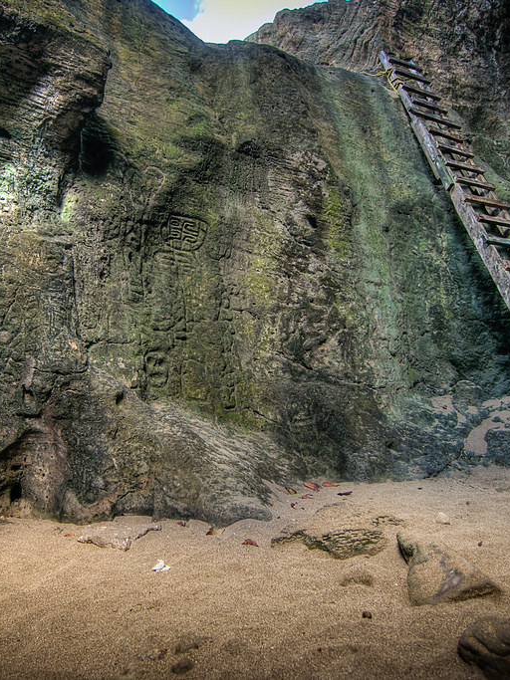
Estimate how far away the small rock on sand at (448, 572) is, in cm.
176.7
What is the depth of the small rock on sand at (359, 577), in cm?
204.3
